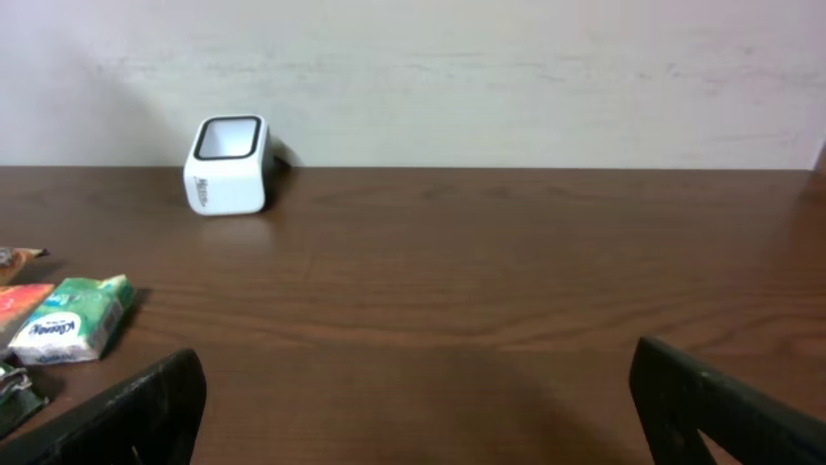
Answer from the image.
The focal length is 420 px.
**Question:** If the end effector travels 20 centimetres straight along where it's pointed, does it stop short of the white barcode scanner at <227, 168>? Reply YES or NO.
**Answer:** YES

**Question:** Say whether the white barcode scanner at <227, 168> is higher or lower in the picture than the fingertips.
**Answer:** In the picture, the white barcode scanner at <227, 168> appears higher than the fingertips.

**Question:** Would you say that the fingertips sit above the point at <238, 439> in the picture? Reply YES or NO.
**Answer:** YES.

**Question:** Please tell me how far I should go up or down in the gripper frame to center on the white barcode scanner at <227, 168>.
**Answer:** You'd move 6.0 centimetres down.

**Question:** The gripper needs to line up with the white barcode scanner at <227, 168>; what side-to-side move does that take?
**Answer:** Estimate: 20.6 centimetres left.

